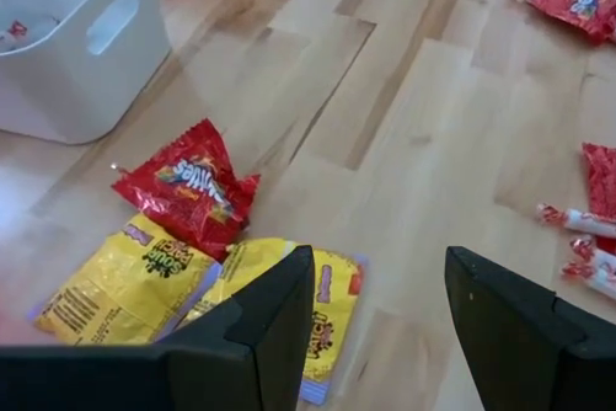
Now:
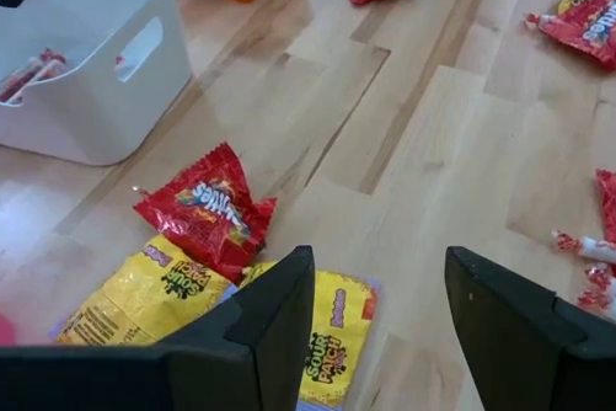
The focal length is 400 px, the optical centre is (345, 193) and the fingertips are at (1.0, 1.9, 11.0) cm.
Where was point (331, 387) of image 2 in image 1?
[318, 362]
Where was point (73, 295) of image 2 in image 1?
[50, 276]
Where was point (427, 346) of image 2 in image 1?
[415, 320]
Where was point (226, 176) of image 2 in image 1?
[208, 153]
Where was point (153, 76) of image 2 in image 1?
[129, 51]
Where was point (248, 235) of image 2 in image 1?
[232, 212]
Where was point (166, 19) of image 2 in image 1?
out of view
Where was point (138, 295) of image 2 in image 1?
[119, 275]
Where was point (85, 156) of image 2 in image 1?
[59, 135]
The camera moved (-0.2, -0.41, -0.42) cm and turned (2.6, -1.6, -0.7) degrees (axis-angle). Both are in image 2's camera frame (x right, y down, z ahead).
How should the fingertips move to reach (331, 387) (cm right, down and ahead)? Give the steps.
In image 1: (318, 362)
Lens distortion: small
Without the rotation = (318, 362) rotated by (-2.6, 1.6, 0.7) degrees = (327, 383)
Shift in x = 327 − 331 = -4 px, too small to triangulate
Depth by eye ≈ 19.7 cm
Right of the camera = (x − centre x) × depth / focal length = (331 − 345) × 19.7 / 400 = -0.7 cm
Down from the camera = (y − centre y) × depth / focal length = (387 − 193) × 19.7 / 400 = 9.6 cm
From the fingertips = (right, down, depth) − fingertips = (-0.7, 9.6, 19.7) − (1.0, 1.9, 11.0) = (-1.7, 7.7, 8.7) cm
Between the fingers? no
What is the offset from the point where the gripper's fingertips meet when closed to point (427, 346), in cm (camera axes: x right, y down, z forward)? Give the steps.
In image 1: (415, 320)
Lens distortion: small
Without the rotation = (415, 320) rotated by (-2.6, 1.6, 0.7) degrees = (426, 342)
Shift in y = 342 − 346 = -4 px, too small to triangulate
Depth by eye ≈ 21.3 cm
Right of the camera = (x − centre x) × depth / focal length = (427 − 345) × 21.3 / 400 = 4.4 cm
Down from the camera = (y − centre y) × depth / focal length = (346 − 193) × 21.3 / 400 = 8.1 cm
From the fingertips = (right, down, depth) − fingertips = (4.4, 8.1, 21.3) − (1.0, 1.9, 11.0) = (3.4, 6.2, 10.3) cm
Between the fingers? no
